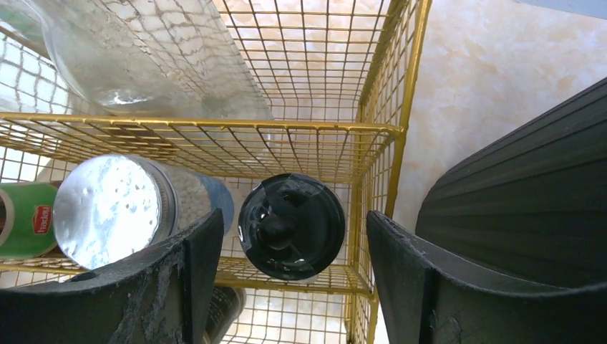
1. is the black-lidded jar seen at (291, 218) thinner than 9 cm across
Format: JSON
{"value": true}
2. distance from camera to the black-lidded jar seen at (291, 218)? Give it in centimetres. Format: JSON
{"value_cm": 17.2}
